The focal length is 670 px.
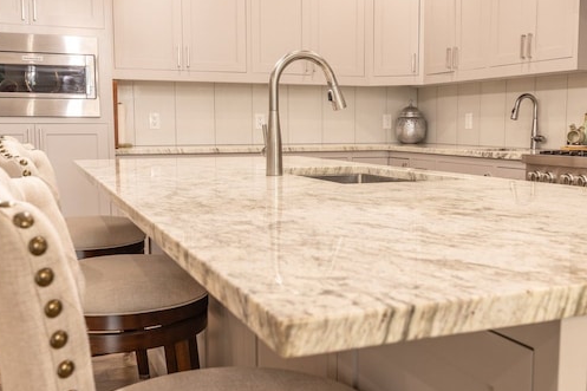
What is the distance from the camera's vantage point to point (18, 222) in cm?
65

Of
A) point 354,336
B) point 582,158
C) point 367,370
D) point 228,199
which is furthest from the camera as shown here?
point 582,158

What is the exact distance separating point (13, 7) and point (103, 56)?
0.55 metres

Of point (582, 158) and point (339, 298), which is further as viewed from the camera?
point (582, 158)

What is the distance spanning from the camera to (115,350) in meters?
1.50

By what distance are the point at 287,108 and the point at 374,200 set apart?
3923 millimetres

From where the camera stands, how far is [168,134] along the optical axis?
496 centimetres

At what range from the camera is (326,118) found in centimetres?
541

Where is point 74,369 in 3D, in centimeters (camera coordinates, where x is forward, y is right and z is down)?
(69, -22, 17)

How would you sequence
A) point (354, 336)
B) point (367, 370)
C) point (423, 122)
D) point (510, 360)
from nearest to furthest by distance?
point (354, 336)
point (510, 360)
point (367, 370)
point (423, 122)

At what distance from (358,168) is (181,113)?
2664 millimetres

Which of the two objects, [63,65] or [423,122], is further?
[423,122]

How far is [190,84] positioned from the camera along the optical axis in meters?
4.97

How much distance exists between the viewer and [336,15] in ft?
16.2

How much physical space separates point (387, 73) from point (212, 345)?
352cm

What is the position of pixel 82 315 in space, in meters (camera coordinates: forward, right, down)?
(0.70, -0.22, 0.12)

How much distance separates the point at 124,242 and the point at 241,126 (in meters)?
2.77

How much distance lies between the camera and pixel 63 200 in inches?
166

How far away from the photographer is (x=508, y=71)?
4.08 meters

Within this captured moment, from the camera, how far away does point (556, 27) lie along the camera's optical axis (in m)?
3.68

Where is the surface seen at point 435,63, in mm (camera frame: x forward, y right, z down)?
(4786, 1014, -946)

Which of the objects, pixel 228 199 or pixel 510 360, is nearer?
pixel 510 360

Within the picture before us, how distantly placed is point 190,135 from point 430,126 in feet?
6.30
